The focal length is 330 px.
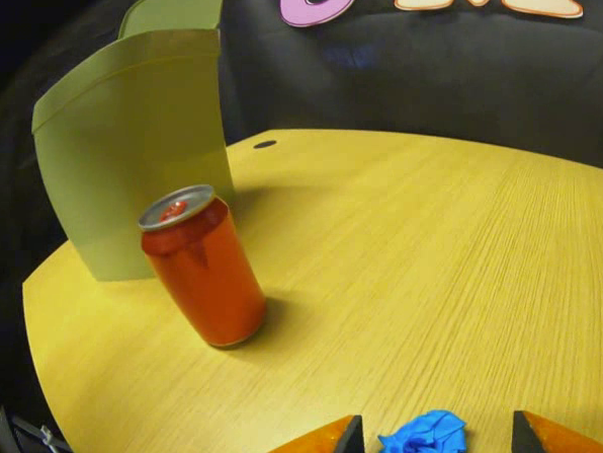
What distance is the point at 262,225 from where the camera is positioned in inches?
14.23

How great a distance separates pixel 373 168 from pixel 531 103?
12.34 inches

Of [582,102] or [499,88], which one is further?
[499,88]

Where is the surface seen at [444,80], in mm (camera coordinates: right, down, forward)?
(226, -324, 536)

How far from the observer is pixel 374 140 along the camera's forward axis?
23.19 inches

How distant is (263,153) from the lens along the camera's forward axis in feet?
2.115

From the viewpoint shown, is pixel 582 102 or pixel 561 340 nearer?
pixel 561 340

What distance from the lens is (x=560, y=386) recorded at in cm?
11.7

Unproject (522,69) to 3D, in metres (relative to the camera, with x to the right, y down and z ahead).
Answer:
(0.320, -0.334, 0.426)

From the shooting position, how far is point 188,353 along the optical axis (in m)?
0.222

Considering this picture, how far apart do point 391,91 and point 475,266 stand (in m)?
0.529

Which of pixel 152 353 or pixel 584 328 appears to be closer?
pixel 584 328

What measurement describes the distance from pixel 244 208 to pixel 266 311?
207mm

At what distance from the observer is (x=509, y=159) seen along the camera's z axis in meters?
0.429

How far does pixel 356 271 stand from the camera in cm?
25.3

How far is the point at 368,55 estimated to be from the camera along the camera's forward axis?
1.998 feet

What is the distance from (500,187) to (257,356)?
1.091 ft
